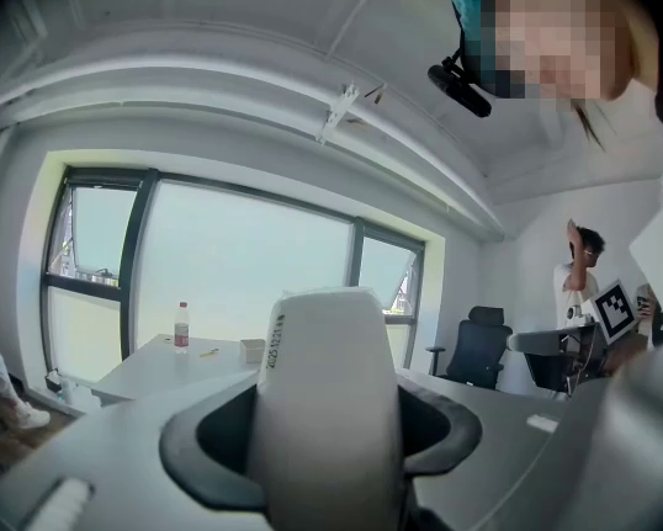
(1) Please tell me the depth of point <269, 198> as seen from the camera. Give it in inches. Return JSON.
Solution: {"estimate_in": 52.2}
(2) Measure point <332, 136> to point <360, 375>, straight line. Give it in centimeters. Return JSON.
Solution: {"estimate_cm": 119.2}
